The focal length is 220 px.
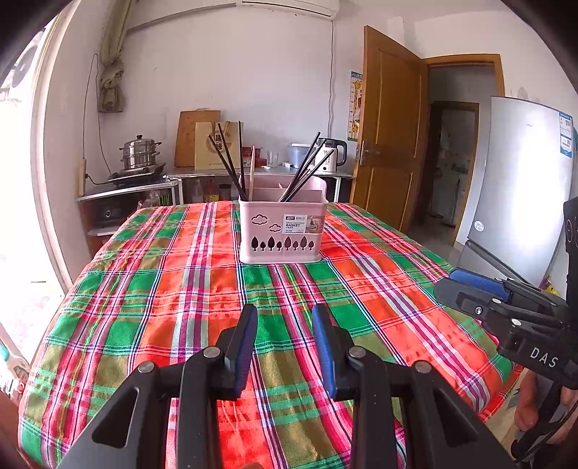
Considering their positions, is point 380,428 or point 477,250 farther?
point 477,250

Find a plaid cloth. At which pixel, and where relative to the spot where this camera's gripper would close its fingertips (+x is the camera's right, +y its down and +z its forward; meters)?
[180, 289], offset (-0.154, 0.019, 0.166)

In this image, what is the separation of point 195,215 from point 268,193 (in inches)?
11.71

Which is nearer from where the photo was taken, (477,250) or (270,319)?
(270,319)

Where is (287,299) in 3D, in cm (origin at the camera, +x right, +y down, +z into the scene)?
(0.1, 6.6, 30.4)

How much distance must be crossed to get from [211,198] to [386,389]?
1.639 m

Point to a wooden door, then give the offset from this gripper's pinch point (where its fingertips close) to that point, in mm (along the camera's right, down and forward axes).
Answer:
(390, 144), offset (787, -850, 1273)

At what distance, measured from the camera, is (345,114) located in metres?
1.611

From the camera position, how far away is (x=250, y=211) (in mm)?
343

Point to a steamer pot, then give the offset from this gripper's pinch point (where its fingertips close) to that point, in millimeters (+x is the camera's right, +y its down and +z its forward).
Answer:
(139, 153), offset (-928, -658, 942)

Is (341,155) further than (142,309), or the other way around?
(341,155)

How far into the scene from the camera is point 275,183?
16.37 inches

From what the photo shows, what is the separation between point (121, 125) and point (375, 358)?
6.466ft

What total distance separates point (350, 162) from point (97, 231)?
6.496 feet

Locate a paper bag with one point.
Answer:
[216,148]

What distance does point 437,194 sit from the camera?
2.977 metres

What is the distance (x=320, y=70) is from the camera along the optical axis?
1.364 m

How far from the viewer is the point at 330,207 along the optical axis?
28.10 inches

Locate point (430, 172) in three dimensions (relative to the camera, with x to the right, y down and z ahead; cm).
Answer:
(223.7, -123.3, 274.6)

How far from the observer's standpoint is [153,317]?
241mm

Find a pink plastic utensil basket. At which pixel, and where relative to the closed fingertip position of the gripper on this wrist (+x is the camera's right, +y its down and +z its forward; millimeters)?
(281, 231), offset (-7, -70, 238)

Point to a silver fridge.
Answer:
[523,180]

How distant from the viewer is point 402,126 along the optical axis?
1.366 m
